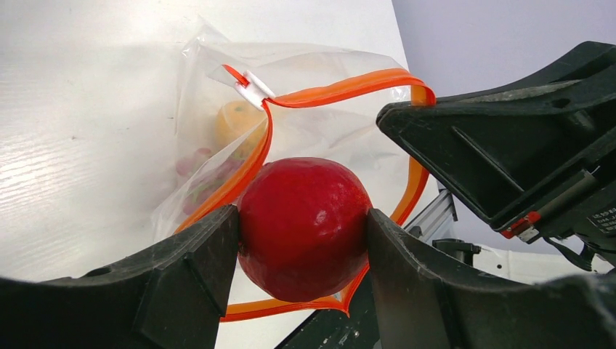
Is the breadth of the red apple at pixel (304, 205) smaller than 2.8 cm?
Nope
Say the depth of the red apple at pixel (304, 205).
About 12.7 cm
